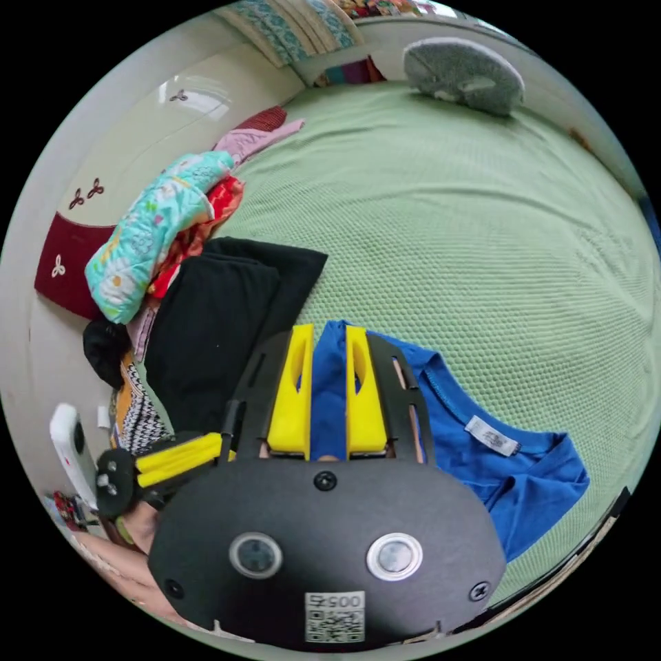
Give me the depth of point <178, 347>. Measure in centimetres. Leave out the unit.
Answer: 25.5
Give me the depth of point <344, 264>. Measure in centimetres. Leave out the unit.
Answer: 23.1
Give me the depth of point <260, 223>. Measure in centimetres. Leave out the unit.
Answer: 32.4
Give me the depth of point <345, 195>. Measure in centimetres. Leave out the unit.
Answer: 25.8
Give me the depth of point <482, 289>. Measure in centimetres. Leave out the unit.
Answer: 16.8
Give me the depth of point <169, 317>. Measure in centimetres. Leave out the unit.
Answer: 26.6
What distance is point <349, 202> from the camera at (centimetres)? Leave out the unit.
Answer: 25.1
